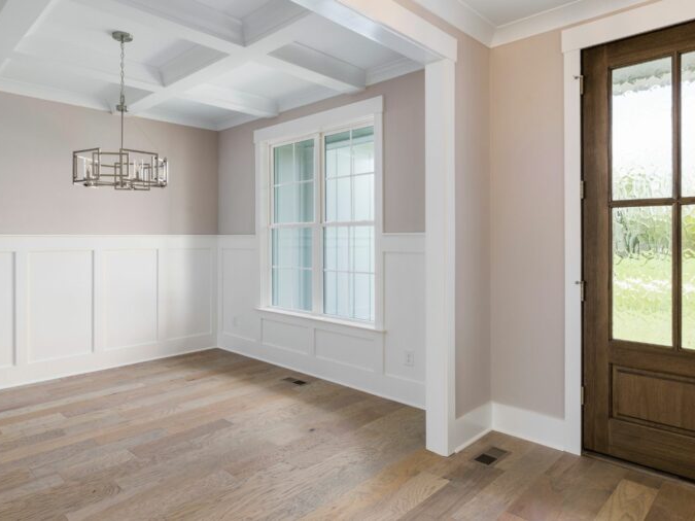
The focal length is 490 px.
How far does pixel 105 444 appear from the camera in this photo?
3.16 m

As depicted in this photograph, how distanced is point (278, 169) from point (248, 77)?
116 cm

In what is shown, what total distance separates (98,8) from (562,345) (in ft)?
11.2

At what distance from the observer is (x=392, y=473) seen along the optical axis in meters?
2.79

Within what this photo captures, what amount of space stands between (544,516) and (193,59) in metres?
3.82

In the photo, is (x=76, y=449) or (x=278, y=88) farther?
(x=278, y=88)

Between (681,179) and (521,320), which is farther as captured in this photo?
(521,320)

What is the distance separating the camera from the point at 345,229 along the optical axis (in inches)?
181

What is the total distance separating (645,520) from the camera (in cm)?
232

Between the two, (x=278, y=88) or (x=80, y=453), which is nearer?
(x=80, y=453)

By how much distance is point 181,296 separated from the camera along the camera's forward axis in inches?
220

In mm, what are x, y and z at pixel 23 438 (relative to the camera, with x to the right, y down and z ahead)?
(-2187, 1197, 3249)

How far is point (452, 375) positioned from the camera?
3.03m

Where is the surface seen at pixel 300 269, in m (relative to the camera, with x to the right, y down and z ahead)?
(-0.49, 0.09, 5.08)

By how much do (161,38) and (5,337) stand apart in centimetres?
299

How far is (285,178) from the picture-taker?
204 inches

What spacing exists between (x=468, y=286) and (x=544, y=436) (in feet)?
3.46

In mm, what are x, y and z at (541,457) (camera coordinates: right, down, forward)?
(1158, 1181, 2972)

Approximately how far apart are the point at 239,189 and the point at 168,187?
30.9 inches

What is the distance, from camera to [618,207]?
9.51 feet

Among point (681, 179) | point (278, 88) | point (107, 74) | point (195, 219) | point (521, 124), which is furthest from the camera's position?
point (195, 219)

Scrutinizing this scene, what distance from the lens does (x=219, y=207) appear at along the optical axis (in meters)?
5.93

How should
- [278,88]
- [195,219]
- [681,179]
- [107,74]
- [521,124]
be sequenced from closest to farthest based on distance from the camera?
[681,179] < [521,124] < [107,74] < [278,88] < [195,219]
